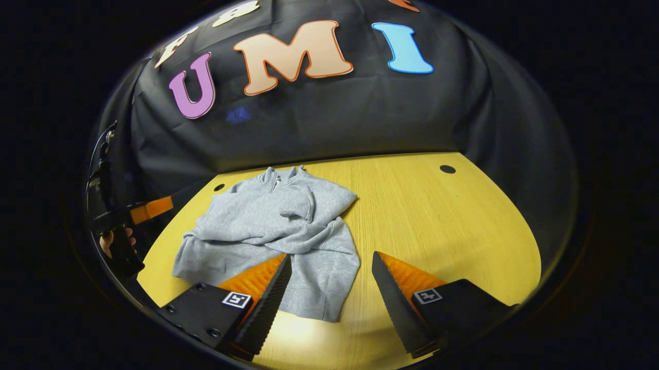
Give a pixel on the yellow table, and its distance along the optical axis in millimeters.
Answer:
(437, 221), 287 millimeters

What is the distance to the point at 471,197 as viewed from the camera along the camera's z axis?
313 millimetres

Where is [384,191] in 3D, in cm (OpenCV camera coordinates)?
(13.8, 0.8, 40.6)

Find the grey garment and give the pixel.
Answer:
[273,226]

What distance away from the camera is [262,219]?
0.36 m

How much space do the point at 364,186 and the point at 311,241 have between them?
236mm

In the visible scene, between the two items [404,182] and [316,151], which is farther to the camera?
[316,151]

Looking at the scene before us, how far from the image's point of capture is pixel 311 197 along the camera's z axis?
36.3 cm

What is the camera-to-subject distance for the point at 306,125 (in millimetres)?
527

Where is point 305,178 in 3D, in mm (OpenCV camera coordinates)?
(-73, -36, 473)

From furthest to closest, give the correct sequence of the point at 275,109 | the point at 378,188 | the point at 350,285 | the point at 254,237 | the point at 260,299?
the point at 275,109, the point at 378,188, the point at 254,237, the point at 350,285, the point at 260,299

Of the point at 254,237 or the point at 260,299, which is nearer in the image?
the point at 260,299

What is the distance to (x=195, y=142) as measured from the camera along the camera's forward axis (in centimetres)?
51.5

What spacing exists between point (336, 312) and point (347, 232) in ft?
0.56

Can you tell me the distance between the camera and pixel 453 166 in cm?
44.1

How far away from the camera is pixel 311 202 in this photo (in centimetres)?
35.0

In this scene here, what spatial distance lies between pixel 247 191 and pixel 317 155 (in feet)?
0.95

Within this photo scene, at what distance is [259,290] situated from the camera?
0.08 meters

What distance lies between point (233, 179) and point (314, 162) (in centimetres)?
36.2
